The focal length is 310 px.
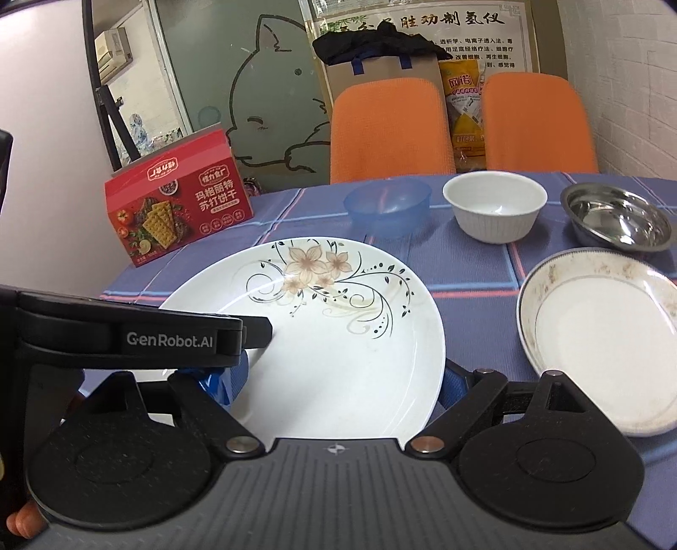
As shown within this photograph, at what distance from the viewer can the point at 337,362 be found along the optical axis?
5.89 inches

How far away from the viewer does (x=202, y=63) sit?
4.150 feet

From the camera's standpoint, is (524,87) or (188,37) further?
(188,37)

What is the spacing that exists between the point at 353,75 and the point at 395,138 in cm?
40.5

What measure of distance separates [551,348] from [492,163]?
75.9 centimetres

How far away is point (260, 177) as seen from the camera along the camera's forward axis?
1.628m

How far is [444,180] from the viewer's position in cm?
44.8

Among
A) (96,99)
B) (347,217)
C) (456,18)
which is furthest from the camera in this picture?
(456,18)

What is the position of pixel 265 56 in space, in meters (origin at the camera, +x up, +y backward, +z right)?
(1.037, -1.203, -0.341)

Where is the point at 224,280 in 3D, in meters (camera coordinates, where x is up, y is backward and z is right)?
(-0.003, -0.191, -0.071)

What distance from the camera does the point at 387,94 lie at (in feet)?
2.598

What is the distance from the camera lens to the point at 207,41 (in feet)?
3.875

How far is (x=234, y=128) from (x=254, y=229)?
132.2 cm

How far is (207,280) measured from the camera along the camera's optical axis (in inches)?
7.36

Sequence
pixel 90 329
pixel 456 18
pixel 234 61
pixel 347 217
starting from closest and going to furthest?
1. pixel 90 329
2. pixel 347 217
3. pixel 456 18
4. pixel 234 61

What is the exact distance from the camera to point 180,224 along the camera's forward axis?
1.494 feet

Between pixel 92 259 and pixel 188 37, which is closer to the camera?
pixel 92 259

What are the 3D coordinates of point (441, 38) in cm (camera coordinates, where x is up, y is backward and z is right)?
(96.1, -96.1, 42.1)

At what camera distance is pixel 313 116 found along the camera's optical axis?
53.76 inches

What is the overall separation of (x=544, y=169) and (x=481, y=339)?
0.804m

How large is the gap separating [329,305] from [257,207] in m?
0.399

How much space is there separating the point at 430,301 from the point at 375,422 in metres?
0.057
